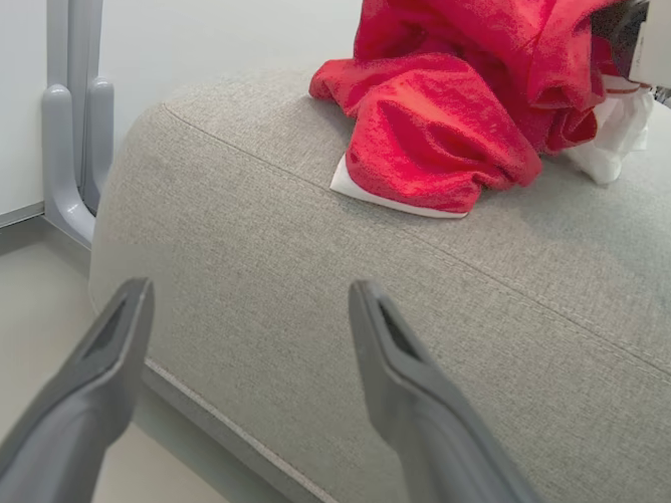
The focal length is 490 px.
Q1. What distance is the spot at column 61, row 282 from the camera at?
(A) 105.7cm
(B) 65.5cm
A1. (B) 65.5cm

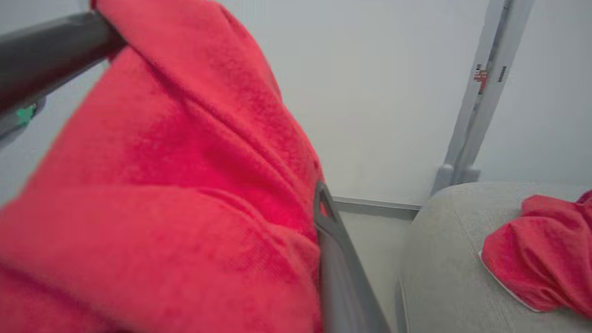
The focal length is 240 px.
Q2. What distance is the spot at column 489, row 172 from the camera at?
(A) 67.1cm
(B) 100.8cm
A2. (A) 67.1cm

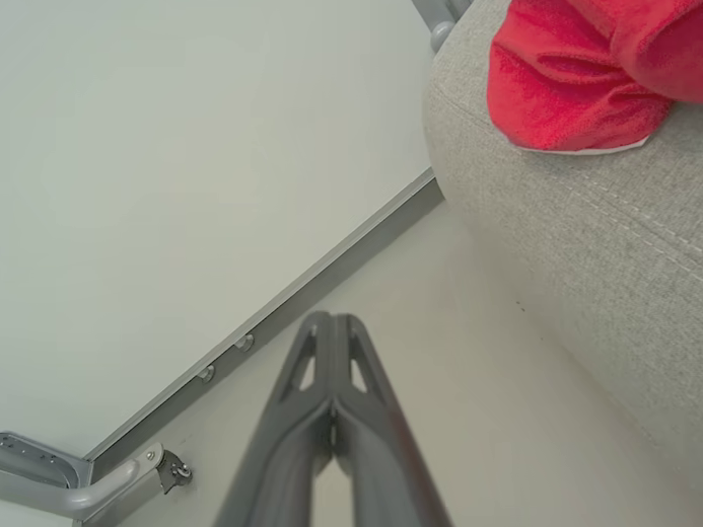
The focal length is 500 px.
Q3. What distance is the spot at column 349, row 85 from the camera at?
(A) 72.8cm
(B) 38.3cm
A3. (A) 72.8cm

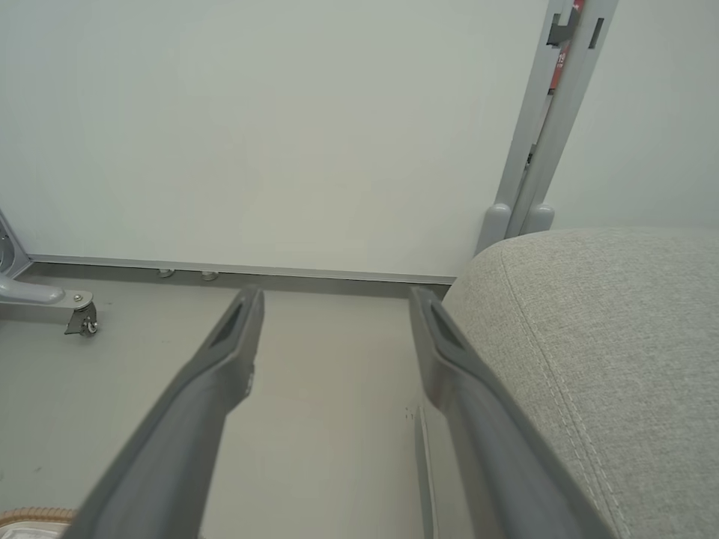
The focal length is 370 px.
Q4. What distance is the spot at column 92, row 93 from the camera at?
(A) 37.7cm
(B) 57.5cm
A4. (B) 57.5cm

